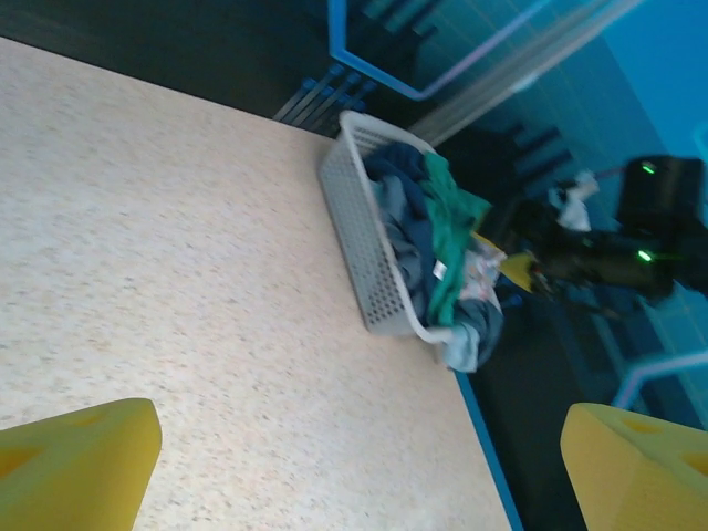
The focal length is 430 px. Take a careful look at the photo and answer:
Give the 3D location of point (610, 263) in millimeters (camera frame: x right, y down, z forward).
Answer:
(246, -1, 410)

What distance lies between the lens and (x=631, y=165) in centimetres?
41.2

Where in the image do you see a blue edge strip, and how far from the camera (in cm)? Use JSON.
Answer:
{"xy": [487, 444], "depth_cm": 72.1}

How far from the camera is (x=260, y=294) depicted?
0.51 metres

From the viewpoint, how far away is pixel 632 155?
609 millimetres

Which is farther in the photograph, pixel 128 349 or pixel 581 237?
pixel 581 237

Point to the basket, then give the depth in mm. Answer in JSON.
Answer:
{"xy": [365, 245], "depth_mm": 589}

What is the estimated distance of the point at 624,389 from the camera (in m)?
0.61

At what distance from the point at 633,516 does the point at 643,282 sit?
0.39 metres

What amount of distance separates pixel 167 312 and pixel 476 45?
0.57m

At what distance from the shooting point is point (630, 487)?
0.234 feet

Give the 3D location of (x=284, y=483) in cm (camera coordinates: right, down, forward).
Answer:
(-6.9, 22.0, 43.0)

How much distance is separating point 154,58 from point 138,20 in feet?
0.17

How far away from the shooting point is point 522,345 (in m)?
0.71

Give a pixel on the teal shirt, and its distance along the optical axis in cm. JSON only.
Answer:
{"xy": [443, 232], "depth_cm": 55.9}

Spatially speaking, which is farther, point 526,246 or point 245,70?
point 245,70

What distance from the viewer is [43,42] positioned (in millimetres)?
429

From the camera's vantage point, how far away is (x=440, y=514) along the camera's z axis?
0.57 m

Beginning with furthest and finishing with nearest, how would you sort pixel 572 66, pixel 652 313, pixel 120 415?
1. pixel 572 66
2. pixel 652 313
3. pixel 120 415

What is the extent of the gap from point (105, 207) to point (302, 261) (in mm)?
243
